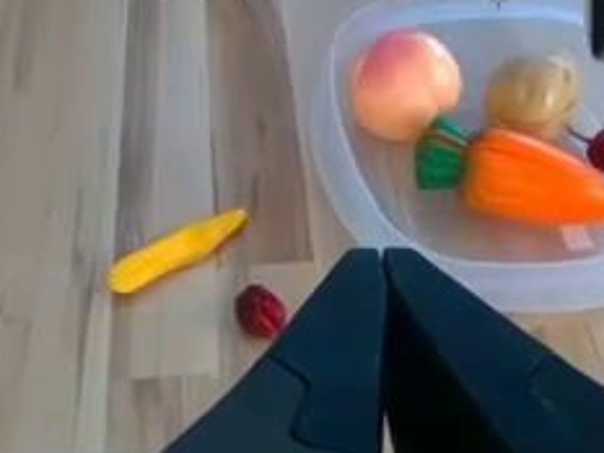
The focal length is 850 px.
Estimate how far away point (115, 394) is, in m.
0.321
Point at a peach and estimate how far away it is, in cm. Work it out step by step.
Location: (405, 73)
Edges: (362, 126), (442, 45)
Size in pixels = √((442 − 362)² + (126 − 45)²) = 114 px
True size ≈ 5.5 cm
Distance from the camera = focal length × true size / size in pixels = 850 × 5.5 / 114 = 41.0 cm
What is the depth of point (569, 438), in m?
0.061
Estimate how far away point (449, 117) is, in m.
0.429
